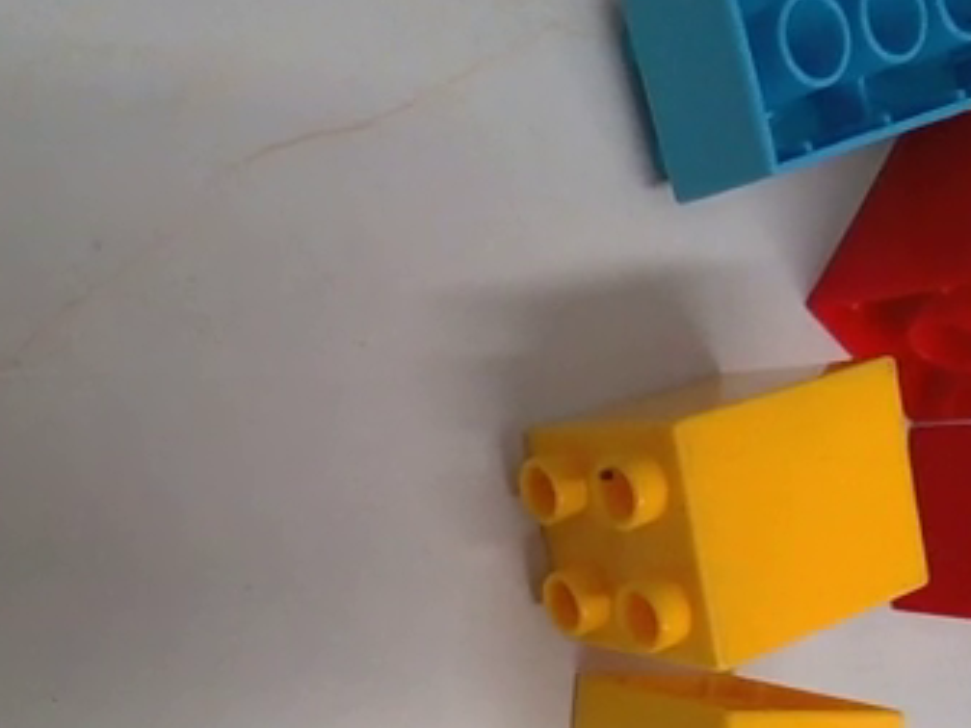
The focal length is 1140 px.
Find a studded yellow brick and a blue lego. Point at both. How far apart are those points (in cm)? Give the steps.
Studded yellow brick: at (726, 515), depth ≈ 13.7 cm
Blue lego: at (804, 39), depth ≈ 15.5 cm
Gap in the image plane ≈ 6.8 cm
Depth gap = 15.5 − 13.7 = 1.8 cm
Distance = √(gap in the image plane² + depth gap²) = √(6.8² + 1.8²) = 7.0 cm
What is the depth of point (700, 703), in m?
0.144
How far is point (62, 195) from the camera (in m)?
0.133
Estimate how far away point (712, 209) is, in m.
0.174
